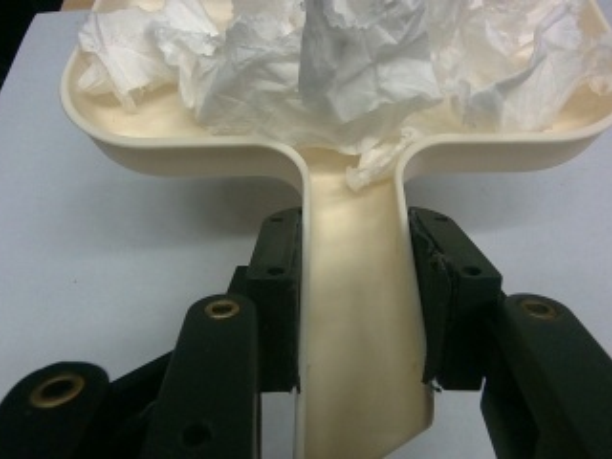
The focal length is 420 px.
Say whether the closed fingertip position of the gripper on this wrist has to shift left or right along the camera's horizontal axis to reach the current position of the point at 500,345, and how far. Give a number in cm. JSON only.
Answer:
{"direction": "right", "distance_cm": 1.9}

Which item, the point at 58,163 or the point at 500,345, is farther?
the point at 58,163

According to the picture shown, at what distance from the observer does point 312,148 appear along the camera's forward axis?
118 millimetres

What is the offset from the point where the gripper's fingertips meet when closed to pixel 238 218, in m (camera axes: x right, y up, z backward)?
(-0.045, 0.013, -0.090)

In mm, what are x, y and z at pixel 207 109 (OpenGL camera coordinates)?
(-27, 33, -114)

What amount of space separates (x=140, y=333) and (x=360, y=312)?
4.33 inches

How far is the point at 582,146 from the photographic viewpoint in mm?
107

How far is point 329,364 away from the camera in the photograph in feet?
0.29

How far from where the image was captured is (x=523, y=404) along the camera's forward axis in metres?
0.06

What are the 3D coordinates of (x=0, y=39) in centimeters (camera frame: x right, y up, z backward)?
(-85.9, 53.7, -118.3)

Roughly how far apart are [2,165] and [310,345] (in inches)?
8.93

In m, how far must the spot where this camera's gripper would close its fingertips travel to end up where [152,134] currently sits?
0.07

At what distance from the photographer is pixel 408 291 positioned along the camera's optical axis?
88 mm

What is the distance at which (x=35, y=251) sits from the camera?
0.638ft

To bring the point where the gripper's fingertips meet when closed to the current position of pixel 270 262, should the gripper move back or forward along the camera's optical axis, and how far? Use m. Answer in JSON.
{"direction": "back", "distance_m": 0.035}

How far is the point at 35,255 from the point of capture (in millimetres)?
193

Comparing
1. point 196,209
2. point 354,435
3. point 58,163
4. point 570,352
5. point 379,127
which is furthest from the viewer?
point 58,163

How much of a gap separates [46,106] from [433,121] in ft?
0.83

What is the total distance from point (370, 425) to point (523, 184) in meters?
0.18

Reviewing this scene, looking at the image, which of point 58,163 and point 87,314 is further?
point 58,163

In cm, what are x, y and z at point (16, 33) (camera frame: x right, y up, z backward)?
(-82.6, 56.0, -119.7)

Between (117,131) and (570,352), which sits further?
(117,131)

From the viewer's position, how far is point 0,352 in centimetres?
16.4

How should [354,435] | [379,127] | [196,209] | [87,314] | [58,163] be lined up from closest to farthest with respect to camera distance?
[354,435] < [379,127] < [87,314] < [196,209] < [58,163]

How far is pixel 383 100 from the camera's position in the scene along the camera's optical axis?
105 mm

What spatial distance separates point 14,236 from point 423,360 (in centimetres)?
20.3

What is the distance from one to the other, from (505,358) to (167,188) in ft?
0.62
